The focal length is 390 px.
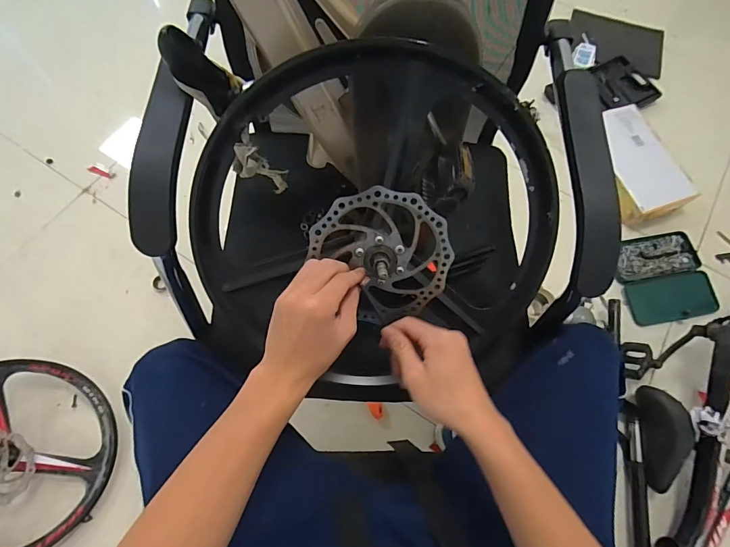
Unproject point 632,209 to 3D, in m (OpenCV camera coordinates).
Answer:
(0.758, -0.181, 1.119)

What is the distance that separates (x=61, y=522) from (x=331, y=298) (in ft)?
3.108

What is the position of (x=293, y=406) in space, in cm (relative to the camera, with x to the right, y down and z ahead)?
(-6.5, 11.9, 35.4)

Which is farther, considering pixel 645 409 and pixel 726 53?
pixel 726 53

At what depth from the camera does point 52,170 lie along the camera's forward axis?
1173 millimetres

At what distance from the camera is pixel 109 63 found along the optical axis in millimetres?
1296

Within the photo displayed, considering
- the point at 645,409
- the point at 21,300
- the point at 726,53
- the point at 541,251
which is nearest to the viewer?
the point at 541,251

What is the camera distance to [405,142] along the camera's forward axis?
41.3 centimetres

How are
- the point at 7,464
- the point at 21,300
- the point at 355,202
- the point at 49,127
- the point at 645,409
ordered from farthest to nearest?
the point at 49,127 > the point at 21,300 > the point at 645,409 > the point at 7,464 > the point at 355,202

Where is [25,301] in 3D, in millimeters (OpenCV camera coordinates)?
(-886, 73, 1030)

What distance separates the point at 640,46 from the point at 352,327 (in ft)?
5.266

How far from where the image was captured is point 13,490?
32.15 inches

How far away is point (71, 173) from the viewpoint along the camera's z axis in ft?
3.858

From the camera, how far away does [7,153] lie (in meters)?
1.184

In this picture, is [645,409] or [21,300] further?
[21,300]

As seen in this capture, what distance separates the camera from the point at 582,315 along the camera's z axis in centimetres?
100.2

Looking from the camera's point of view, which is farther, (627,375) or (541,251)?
(627,375)

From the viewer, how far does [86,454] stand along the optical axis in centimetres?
89.1

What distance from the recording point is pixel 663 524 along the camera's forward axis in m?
0.882

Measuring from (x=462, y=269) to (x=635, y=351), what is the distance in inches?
26.60

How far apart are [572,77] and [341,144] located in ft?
0.969

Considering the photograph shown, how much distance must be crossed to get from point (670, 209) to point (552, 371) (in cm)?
93.5

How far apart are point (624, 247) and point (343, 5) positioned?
1.081m
